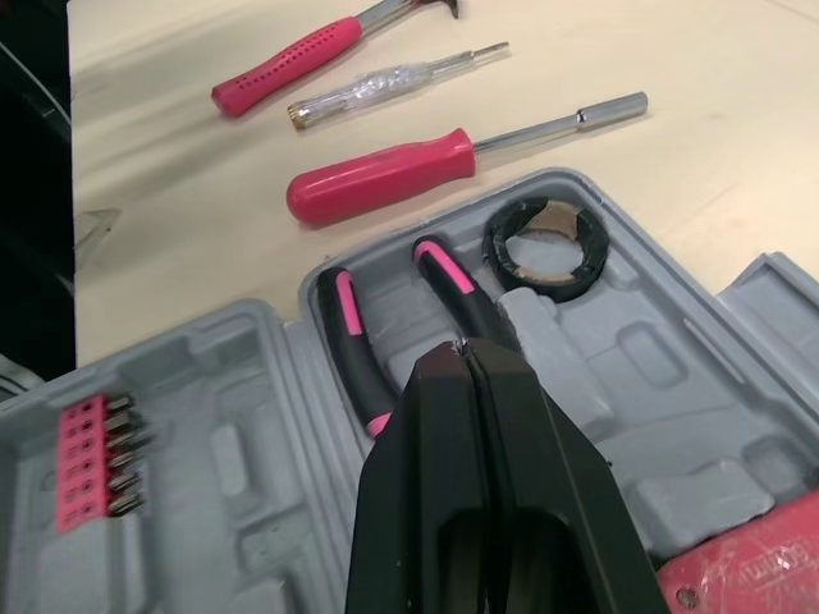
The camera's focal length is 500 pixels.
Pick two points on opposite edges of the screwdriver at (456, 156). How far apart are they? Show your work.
Real span ≈ 19.1 cm
Opposite edges: (288, 206), (648, 101)
Span in pixels = √((648 - 288)² + (206 - 101)²) = 375 px
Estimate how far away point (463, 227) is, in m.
0.204
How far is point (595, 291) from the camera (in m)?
0.186
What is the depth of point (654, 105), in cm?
26.8
